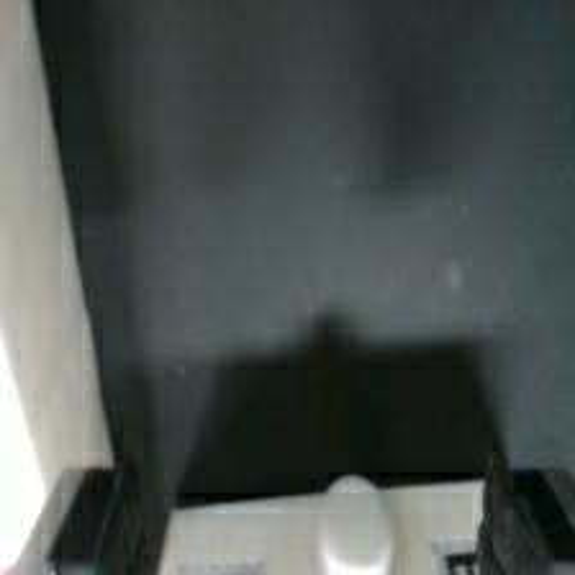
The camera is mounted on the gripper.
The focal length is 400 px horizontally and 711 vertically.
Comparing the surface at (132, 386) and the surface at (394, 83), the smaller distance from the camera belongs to the surface at (394, 83).
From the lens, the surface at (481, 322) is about 11.7 cm away.
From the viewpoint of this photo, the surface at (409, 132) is 10.0 cm away.
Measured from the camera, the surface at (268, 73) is 9.5 cm away.
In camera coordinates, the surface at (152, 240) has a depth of 10.7 cm.
